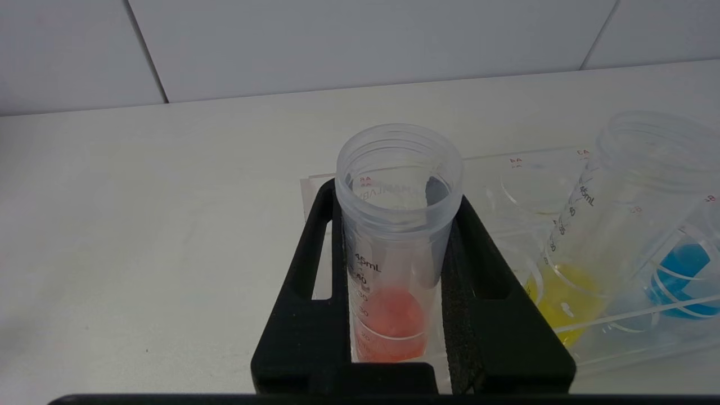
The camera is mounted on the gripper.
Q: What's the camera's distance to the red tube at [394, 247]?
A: 9.4 centimetres
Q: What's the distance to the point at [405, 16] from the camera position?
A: 28.1 centimetres
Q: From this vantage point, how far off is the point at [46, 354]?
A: 17.8 centimetres
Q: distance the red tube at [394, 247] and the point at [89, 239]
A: 21.3 centimetres
